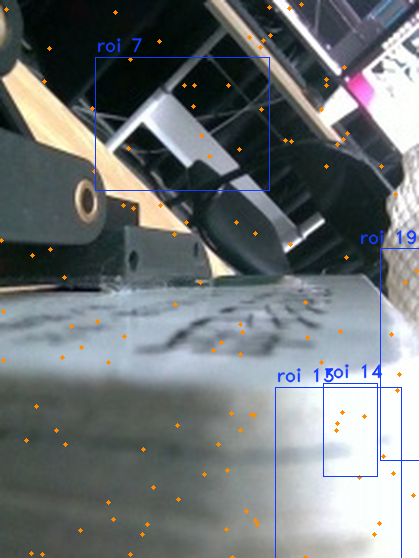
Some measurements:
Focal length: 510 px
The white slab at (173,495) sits 0.04 m from the camera.
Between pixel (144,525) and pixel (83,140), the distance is 0.49 m.
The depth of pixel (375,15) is 1.68 m.
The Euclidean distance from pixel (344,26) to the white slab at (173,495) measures 1.91 m.
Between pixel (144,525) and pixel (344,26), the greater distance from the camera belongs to pixel (344,26).
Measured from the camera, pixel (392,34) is 1.69 m away.
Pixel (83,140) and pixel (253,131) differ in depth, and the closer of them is pixel (83,140).
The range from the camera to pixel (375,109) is 1.82 m.
